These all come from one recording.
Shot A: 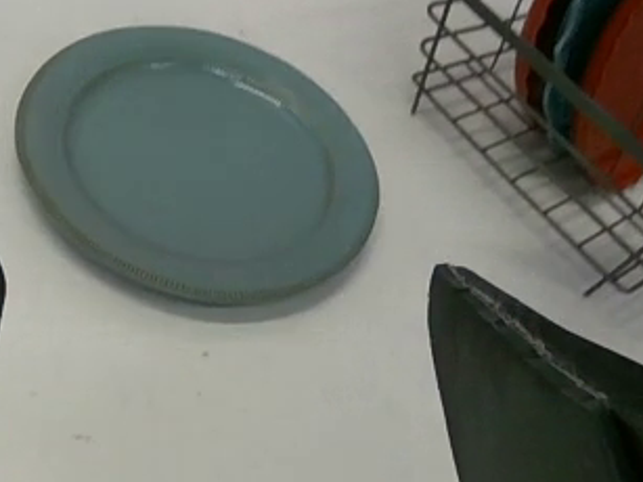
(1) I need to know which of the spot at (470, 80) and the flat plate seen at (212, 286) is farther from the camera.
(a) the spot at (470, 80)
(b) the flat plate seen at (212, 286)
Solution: (a)
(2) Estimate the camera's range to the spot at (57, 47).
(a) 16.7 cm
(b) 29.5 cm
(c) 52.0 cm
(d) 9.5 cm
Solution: (c)
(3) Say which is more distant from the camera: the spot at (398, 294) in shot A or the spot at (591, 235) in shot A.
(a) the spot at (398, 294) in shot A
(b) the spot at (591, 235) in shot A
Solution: (b)
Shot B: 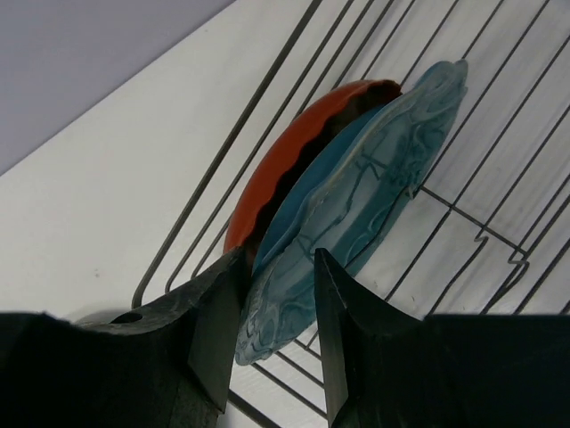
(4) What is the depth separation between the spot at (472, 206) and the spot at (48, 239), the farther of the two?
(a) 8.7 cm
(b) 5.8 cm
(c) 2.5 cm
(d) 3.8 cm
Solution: (b)
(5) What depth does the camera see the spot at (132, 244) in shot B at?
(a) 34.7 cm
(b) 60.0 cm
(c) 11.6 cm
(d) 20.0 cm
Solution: (a)
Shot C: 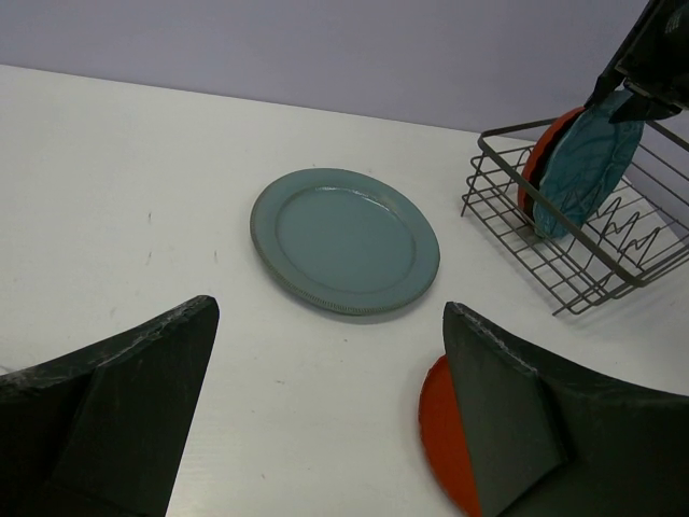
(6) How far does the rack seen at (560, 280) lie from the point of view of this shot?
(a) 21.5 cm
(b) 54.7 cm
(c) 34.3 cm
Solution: (b)
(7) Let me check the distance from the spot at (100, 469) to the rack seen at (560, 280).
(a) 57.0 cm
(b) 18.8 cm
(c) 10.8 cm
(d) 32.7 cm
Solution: (a)
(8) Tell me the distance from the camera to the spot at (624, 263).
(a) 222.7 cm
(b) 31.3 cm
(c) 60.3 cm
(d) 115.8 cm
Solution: (c)
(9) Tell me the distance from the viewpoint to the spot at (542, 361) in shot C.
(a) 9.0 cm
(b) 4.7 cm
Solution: (a)
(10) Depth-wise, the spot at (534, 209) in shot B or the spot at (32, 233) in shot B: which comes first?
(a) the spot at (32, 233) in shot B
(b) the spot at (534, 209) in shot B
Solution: (b)
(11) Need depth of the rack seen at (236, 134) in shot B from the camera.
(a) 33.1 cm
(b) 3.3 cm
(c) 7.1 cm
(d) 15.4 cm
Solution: (a)
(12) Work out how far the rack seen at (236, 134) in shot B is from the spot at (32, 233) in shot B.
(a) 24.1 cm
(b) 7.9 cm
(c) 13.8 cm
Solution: (a)
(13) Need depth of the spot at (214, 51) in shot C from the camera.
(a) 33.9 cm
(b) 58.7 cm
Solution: (b)
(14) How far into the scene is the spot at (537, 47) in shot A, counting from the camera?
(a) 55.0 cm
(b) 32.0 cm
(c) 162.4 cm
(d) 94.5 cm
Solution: (a)
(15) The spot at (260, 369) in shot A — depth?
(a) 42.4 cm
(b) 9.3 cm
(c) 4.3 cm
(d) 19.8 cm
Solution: (a)
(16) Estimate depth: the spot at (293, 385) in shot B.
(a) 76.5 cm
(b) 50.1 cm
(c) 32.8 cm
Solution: (c)
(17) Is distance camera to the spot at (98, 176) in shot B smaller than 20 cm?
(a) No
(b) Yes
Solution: (a)
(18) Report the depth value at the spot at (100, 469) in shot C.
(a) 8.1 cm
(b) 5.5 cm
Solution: (a)
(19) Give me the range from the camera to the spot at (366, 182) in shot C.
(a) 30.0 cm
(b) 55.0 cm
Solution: (b)
